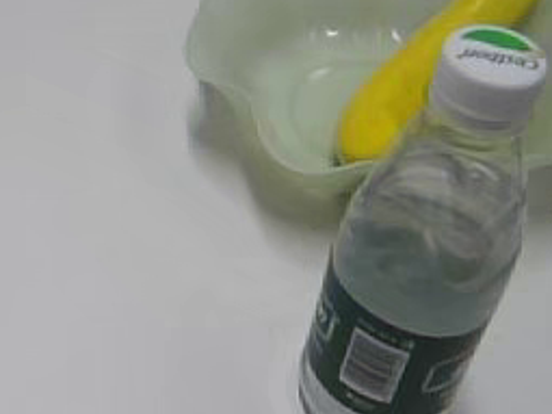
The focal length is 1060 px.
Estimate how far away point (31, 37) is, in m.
0.583
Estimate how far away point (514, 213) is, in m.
0.336
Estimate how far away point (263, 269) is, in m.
0.476
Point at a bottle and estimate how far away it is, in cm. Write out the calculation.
Location: (427, 248)
Opposite edges: (349, 204), (509, 271)
Span in pixels = √((509 − 349)² + (271 − 204)²) = 173 px
Real span ≈ 5.5 cm
Depth = focal length × real span / span in pixels = 1060 × 5.5 / 173 = 33.7 cm
